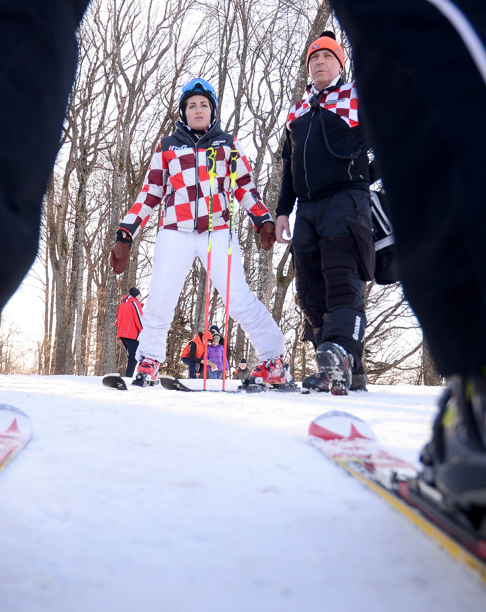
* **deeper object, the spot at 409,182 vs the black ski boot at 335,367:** black ski boot at 335,367
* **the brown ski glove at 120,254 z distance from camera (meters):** 4.82
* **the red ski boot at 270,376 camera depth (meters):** 4.75
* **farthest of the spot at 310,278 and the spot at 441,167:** spot at 310,278
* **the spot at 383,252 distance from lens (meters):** 4.67
